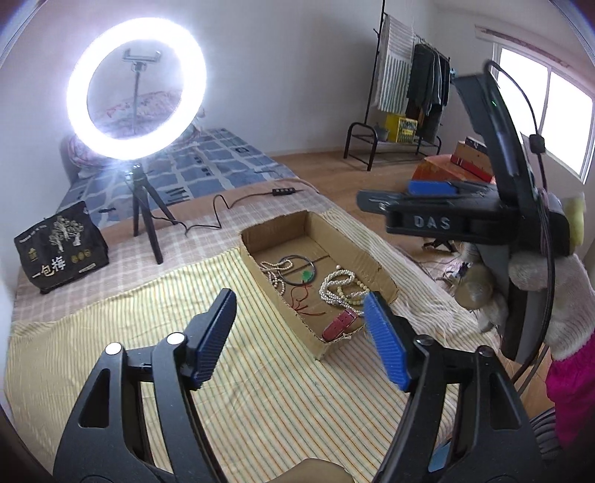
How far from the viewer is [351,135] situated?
1.914 meters

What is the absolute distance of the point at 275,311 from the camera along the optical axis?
350 mm

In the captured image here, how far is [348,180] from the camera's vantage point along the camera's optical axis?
1627mm

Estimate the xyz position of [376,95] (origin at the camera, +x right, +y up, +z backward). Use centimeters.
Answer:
(66.5, 117.8, -160.1)

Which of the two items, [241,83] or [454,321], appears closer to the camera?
[454,321]

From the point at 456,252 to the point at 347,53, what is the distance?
1.887m

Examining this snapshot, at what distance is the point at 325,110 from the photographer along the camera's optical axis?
187.7cm

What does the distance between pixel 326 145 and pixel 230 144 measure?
1.263 m

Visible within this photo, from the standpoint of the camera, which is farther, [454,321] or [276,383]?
[454,321]

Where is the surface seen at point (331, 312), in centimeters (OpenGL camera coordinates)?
(5.3, -12.5, -35.1)

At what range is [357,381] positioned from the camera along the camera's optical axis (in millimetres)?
264

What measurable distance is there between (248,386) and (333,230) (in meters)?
0.313

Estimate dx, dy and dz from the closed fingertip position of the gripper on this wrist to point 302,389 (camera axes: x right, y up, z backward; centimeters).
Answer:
(0.6, -17.0, -12.2)

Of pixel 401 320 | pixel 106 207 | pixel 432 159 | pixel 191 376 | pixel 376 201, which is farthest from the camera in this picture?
pixel 432 159

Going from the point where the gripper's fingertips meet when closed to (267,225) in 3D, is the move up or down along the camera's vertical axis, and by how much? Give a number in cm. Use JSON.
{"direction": "up", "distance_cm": 5.2}

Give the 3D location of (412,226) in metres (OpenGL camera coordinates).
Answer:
(0.065, 0.005, -0.120)

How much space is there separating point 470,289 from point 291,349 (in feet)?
0.836

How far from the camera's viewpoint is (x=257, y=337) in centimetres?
31.0

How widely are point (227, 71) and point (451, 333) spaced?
1796 mm

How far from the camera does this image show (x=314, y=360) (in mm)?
292

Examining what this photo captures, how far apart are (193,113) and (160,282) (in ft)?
1.019

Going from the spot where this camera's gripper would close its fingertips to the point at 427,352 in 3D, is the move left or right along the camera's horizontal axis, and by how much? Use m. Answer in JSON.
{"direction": "right", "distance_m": 0.048}

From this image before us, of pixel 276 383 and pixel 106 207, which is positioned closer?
pixel 276 383

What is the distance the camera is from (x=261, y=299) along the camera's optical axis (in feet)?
1.203

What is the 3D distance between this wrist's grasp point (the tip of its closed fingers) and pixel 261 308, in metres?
0.243

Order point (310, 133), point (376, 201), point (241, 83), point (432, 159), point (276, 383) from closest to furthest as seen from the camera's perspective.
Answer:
point (376, 201)
point (276, 383)
point (241, 83)
point (432, 159)
point (310, 133)

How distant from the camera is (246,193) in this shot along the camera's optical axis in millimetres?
649
